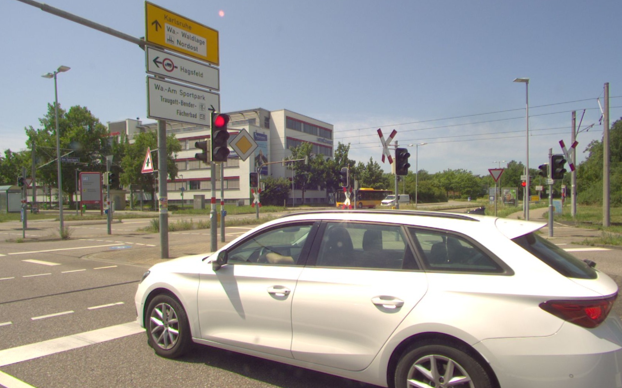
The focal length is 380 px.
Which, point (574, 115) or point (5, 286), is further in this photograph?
point (574, 115)

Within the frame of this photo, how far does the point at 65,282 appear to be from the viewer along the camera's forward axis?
24.7 feet

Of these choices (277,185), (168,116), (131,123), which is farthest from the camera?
(131,123)

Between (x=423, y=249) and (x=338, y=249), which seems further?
(x=338, y=249)

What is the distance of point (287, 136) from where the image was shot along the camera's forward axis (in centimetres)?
6211

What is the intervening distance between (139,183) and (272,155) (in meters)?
20.7

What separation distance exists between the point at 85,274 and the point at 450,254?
8225 millimetres

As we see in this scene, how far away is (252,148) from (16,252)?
8509mm

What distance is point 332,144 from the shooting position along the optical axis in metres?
75.0

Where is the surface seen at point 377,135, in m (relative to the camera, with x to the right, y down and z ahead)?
(2.42, -2.06, 14.02)

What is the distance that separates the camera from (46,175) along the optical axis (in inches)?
2311

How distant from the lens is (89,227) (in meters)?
22.9

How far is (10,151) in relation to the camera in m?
67.7

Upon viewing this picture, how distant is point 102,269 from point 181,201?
56.6 metres

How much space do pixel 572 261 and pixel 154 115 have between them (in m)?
10.1

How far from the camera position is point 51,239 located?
16.5 m

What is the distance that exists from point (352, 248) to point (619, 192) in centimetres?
4313

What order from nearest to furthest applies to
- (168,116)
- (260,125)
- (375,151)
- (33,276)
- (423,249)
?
1. (423,249)
2. (33,276)
3. (168,116)
4. (375,151)
5. (260,125)

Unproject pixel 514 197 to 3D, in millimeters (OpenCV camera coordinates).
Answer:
(20865, 372, 39230)

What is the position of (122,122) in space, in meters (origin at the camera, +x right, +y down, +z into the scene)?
(-34.71, -12.69, 71.53)

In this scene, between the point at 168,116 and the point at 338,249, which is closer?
the point at 338,249

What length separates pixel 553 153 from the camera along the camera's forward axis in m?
16.0

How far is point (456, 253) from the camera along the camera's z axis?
2.81 meters
